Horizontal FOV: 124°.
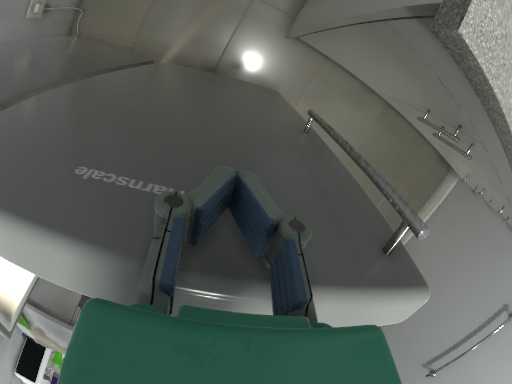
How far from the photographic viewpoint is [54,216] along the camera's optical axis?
0.103m

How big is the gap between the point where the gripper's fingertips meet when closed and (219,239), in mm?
30

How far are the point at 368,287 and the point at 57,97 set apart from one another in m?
0.438

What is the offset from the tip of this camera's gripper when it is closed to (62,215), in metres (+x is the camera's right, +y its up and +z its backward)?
(-0.101, -0.012, 0.020)

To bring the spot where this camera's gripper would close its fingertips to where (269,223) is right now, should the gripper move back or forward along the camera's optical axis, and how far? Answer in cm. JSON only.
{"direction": "back", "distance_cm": 2.9}

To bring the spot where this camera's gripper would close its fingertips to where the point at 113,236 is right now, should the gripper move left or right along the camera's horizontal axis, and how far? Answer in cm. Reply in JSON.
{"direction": "left", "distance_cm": 6.5}

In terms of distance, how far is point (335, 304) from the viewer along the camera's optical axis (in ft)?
0.422

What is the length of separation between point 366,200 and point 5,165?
0.362 meters

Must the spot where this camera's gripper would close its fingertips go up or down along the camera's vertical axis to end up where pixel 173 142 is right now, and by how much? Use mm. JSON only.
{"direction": "up", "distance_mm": 52}

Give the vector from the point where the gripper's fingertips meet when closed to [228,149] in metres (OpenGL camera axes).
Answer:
(-0.017, 0.048, -0.126)

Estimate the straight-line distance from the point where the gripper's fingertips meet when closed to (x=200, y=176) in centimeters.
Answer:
7.3

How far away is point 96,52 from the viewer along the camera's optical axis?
587mm

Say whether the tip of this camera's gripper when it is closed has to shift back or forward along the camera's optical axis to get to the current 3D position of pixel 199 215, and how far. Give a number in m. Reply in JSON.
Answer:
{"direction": "back", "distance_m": 0.034}

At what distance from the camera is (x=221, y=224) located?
15.0cm

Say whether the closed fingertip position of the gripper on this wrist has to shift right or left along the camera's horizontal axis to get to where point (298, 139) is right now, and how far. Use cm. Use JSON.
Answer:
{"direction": "right", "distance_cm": 8.2}

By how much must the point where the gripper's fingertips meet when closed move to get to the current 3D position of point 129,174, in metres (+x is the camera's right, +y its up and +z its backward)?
(-0.082, 0.015, -0.034)

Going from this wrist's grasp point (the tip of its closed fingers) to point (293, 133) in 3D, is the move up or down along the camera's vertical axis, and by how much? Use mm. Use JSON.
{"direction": "up", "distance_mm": 103}

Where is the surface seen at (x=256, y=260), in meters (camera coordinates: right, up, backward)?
(0.000, -0.040, -0.133)

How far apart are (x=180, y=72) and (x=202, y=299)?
2.422 ft

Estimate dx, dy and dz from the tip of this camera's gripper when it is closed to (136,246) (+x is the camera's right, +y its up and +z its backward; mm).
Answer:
(-50, -27, 14)
